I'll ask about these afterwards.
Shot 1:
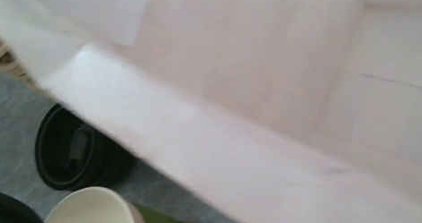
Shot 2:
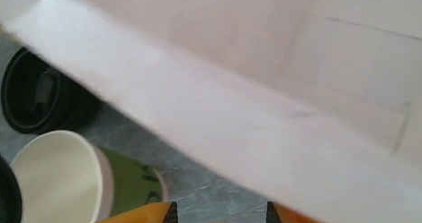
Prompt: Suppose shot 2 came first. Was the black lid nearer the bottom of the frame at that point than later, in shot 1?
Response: no

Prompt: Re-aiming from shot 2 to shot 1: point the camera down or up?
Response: up

